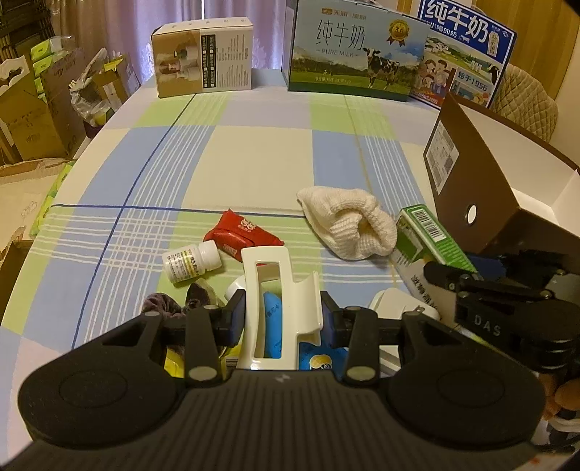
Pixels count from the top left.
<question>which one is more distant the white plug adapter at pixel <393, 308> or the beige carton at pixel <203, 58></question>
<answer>the beige carton</answer>
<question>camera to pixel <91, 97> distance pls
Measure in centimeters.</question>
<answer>74.8 centimeters</answer>
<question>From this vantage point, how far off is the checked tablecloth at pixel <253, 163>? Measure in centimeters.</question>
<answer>33.4 centimeters</answer>
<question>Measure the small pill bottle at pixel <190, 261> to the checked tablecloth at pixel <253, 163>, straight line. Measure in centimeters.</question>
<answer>16.9 centimeters</answer>
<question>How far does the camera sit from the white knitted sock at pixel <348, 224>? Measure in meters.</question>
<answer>0.226 meters</answer>
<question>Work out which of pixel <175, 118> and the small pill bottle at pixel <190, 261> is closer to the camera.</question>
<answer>the small pill bottle at pixel <190, 261></answer>
